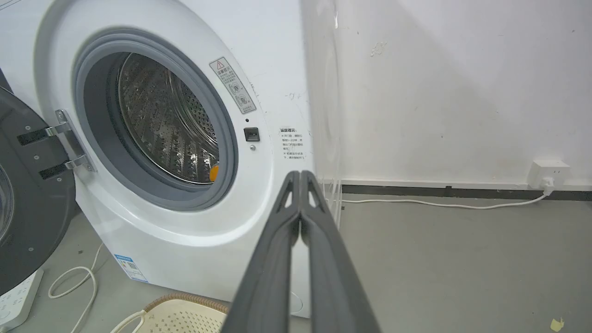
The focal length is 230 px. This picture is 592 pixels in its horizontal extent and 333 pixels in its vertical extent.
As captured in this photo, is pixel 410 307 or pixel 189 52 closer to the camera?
pixel 189 52

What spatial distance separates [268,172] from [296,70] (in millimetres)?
163

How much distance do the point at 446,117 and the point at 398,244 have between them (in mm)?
439

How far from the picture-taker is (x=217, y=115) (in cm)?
34.1

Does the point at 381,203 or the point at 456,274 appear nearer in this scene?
the point at 456,274

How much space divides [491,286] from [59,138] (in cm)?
105.2

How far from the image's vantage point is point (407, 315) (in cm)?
52.4

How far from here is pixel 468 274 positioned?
23.08 inches

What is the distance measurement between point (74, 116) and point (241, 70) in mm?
389

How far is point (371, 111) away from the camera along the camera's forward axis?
0.78 metres

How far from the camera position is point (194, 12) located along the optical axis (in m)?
0.27

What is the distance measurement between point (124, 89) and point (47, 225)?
32.3cm

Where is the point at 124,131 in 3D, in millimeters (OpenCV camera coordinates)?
(-392, -75, 512)

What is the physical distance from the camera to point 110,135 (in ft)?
1.56

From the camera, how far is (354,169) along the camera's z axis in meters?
0.90

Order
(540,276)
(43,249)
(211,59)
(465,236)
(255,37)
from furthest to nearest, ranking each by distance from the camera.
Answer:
(465,236), (540,276), (43,249), (211,59), (255,37)

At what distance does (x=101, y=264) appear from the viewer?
0.78 meters

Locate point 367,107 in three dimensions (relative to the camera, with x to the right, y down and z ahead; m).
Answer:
(0.252, -0.194, 0.776)

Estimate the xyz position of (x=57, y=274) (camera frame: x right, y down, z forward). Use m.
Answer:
(-0.849, 0.396, 0.759)

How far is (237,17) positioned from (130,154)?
436mm

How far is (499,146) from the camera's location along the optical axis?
2.384ft

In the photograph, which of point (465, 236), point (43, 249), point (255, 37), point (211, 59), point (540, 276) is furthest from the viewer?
point (465, 236)

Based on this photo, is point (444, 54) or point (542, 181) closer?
point (444, 54)
